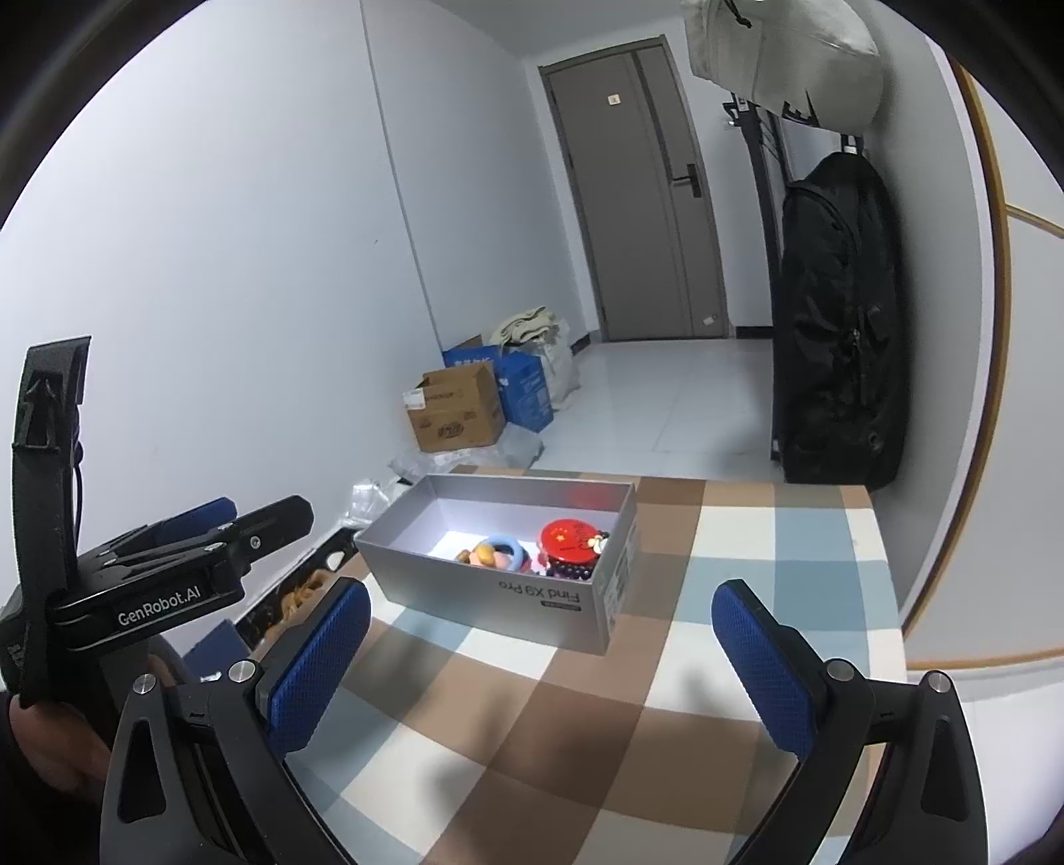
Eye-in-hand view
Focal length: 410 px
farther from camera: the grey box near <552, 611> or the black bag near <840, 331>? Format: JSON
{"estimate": "black bag"}

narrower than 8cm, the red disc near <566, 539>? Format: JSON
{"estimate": true}

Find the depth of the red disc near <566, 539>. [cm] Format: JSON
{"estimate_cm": 27.1}

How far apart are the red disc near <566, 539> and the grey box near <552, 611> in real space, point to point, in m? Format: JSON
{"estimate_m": 0.064}

